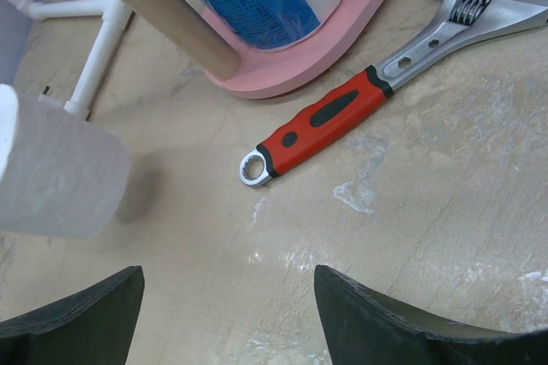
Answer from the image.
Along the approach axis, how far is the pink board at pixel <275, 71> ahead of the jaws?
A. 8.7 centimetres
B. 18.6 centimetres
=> B
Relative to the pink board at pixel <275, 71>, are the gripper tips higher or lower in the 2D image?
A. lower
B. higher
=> A
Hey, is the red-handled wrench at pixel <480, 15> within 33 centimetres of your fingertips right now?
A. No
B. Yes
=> B
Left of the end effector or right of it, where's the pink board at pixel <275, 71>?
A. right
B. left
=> A
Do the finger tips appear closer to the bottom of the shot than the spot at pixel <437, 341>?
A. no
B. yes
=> A
